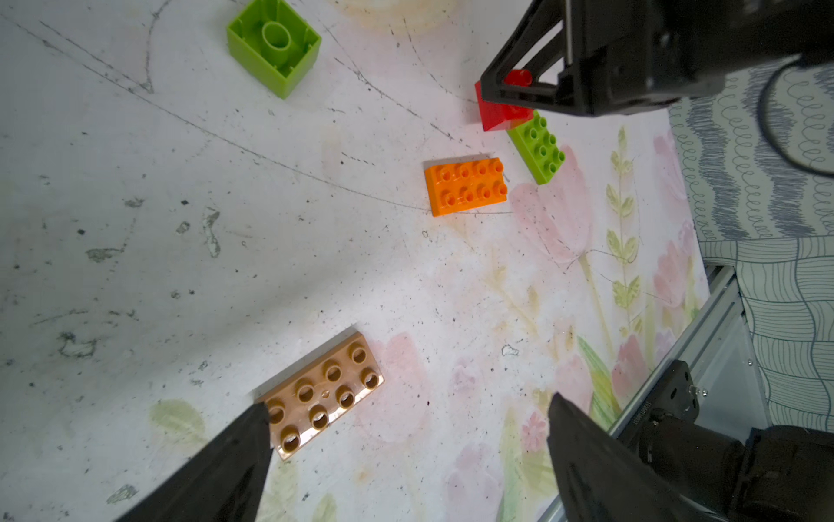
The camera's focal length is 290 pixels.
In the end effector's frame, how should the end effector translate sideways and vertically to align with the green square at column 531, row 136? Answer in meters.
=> right 0.097 m; up 0.060 m
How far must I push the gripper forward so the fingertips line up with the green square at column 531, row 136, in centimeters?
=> 18.9 cm
